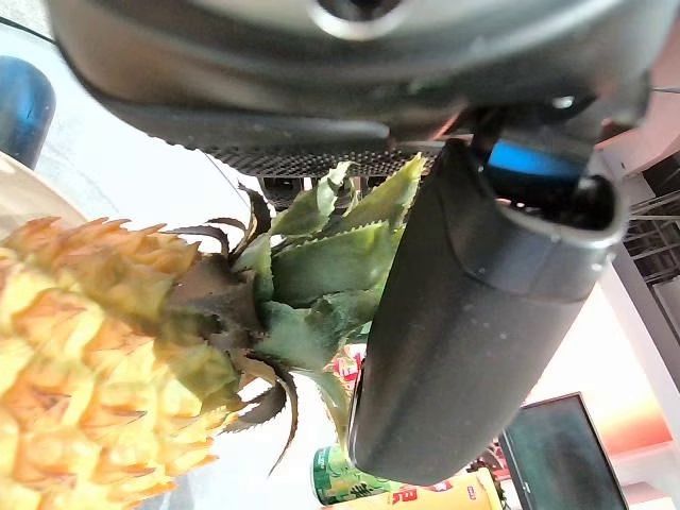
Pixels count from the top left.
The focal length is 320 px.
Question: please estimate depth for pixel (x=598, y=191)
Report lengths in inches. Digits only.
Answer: 2.1

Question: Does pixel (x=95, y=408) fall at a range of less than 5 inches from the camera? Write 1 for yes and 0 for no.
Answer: 1

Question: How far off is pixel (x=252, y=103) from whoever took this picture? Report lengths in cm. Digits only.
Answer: 5.0

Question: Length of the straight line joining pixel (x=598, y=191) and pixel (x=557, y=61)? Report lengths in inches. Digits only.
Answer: 0.9

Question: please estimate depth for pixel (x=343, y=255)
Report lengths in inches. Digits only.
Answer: 3.3

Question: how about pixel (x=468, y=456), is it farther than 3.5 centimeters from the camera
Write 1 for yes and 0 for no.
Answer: 1

